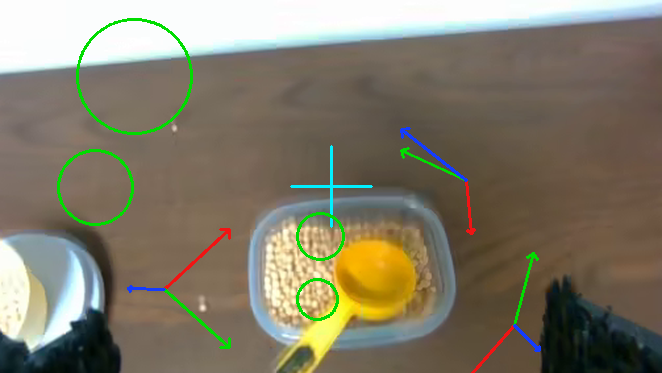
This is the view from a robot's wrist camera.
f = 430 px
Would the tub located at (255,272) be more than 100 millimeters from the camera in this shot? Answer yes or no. yes
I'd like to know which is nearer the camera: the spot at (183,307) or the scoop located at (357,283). scoop located at (357,283)
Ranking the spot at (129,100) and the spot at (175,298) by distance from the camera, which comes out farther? spot at (129,100)
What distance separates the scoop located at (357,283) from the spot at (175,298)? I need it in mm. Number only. 181
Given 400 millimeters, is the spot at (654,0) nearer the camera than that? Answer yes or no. no
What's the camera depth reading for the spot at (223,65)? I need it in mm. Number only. 558
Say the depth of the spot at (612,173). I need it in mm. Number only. 469
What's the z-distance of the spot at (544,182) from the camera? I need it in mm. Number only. 463
